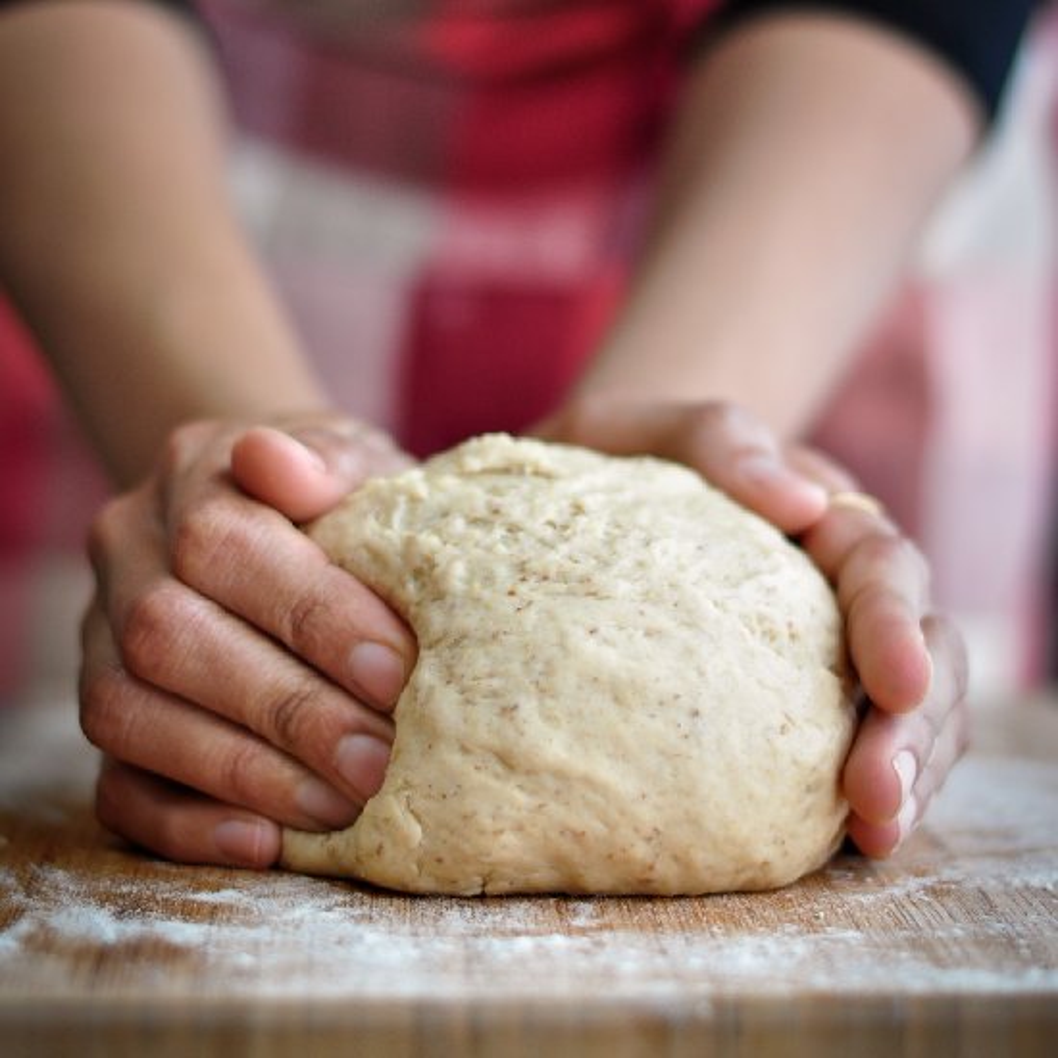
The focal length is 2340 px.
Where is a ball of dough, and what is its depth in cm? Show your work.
Location: (591, 681)
Endpoints: (314, 535), (837, 781)
Size in pixels = sqrt((837 - 314)^2 + (781 - 535)^2) = 578 px
Real size: about 16.0 cm
Distance from the camera = focal length * real size / size in pixels = 2340 * 16.0 / 578 = 64.8 cm
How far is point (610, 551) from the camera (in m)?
0.669
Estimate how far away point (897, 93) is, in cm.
90.0
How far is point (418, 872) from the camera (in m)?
0.639
